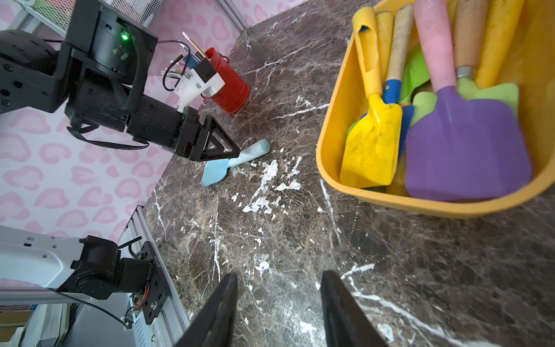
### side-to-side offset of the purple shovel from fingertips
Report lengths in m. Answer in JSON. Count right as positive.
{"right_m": 0.152}

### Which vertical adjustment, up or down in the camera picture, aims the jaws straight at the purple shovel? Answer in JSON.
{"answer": "up"}

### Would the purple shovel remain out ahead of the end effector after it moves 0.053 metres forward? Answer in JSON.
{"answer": true}

